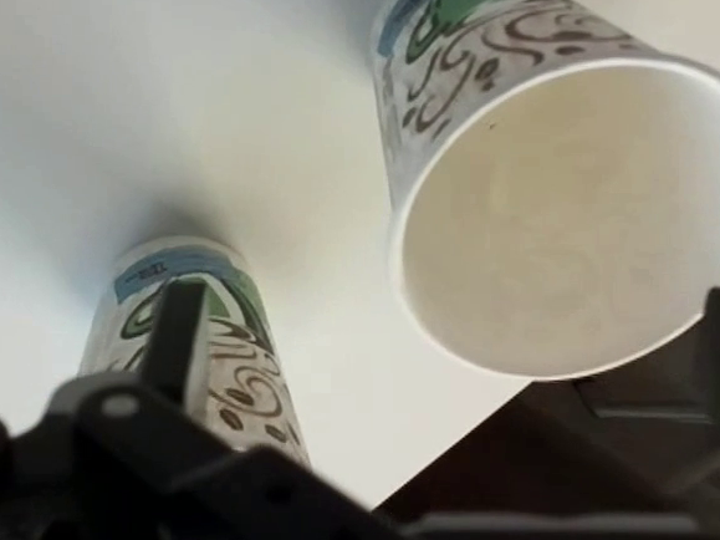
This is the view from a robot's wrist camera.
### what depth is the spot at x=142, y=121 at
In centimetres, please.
It's about 29.9 centimetres away.

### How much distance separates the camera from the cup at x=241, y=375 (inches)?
It's about 10.5 inches away.

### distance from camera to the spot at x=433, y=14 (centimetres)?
It's about 24.8 centimetres away.

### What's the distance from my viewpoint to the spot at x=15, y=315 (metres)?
That's 0.338 metres.

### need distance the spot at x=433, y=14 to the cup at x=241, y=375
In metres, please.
0.116 metres or so.

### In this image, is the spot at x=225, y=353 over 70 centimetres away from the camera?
no

